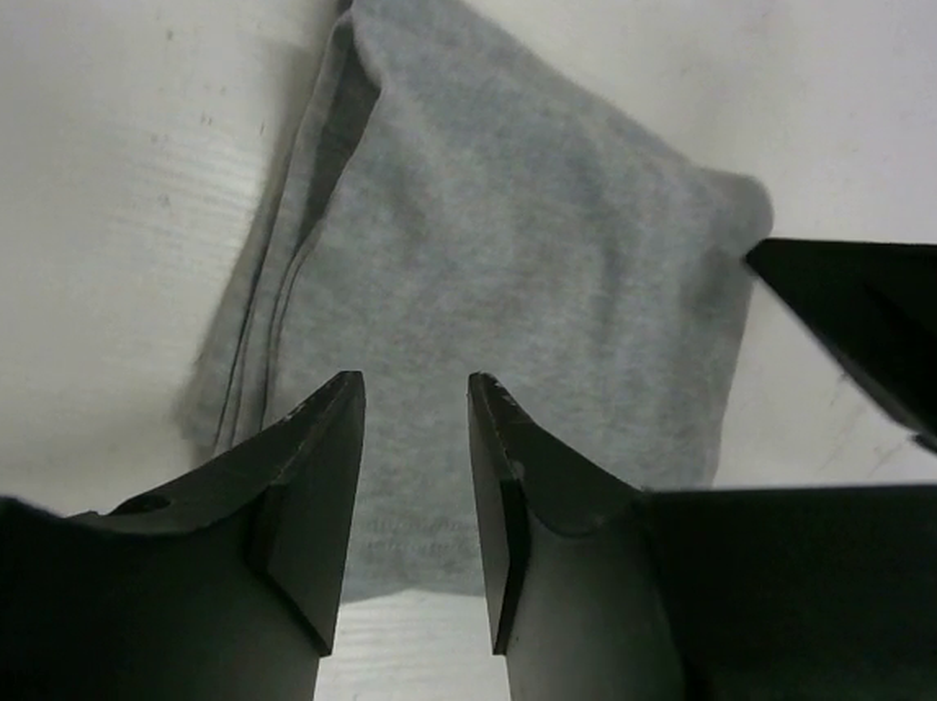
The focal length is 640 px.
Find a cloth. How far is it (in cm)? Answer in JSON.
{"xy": [475, 218], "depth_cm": 20.1}
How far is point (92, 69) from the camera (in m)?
0.166
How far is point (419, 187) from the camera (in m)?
0.184
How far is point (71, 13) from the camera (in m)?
0.163
